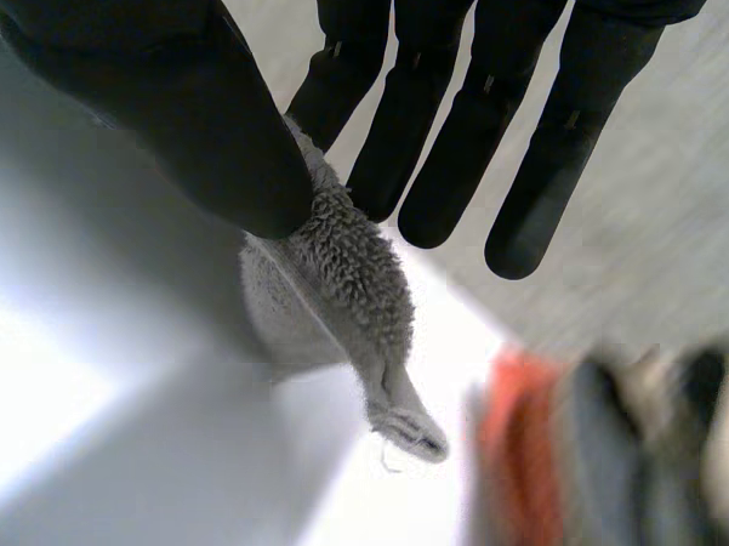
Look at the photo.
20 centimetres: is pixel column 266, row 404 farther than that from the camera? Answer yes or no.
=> Yes.
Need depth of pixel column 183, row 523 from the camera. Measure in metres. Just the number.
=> 0.191
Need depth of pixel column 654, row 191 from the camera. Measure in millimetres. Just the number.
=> 491
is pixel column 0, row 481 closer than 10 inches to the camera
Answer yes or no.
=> Yes.
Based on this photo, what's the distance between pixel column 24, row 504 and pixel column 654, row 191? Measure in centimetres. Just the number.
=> 55.5
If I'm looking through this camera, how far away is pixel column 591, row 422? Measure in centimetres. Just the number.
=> 24.9
